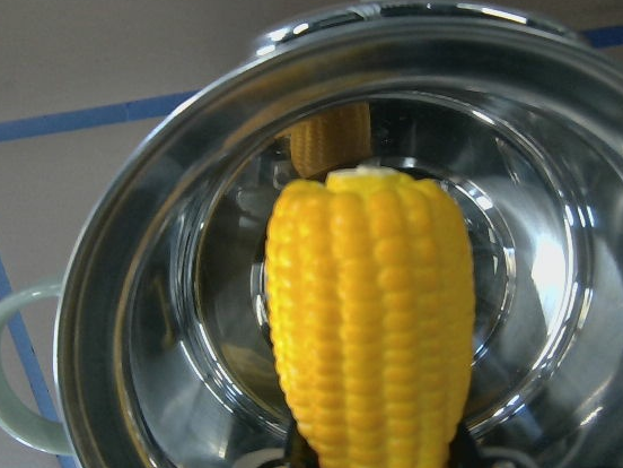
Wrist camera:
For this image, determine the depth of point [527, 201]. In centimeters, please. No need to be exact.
25 centimeters.

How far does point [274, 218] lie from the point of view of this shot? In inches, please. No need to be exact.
5 inches.

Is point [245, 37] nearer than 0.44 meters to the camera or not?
Yep.

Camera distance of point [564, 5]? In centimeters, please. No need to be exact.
26 centimeters.

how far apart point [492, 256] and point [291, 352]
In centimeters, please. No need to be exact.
18 centimeters.

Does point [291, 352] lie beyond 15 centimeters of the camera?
Nope.

